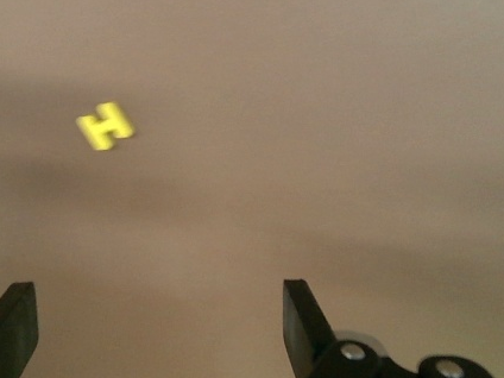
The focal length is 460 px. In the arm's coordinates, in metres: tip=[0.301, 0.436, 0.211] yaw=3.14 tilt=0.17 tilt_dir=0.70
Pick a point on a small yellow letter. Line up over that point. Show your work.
Small yellow letter: at (112, 124)
Where the gripper would land: (209, 137)
Gap right in the image ≈ -0.078 m
Gap up in the image ≈ 0.011 m
Image right, in the arm's axes = (cos(yaw), sin(yaw)) = (cos(3.14), sin(3.14)) = (-1.000, 0.002)
Image up, in the arm's axes = (-sin(yaw), cos(yaw)) = (-0.002, -1.000)
Move = gap right * image right + gap up * image up = -0.078 * (-1.000, 0.002) + 0.011 * (-0.002, -1.000) = (0.078, -0.011) m
New position = tip + move = (0.301, 0.436) + (0.078, -0.011) = (0.379, 0.425) m
Length of the move = sqrt(0.078^2 + (-0.011)^2) = 0.079 m
Lined up to begin with (within 0.02 m)? 0.079 >= 0.02, so no
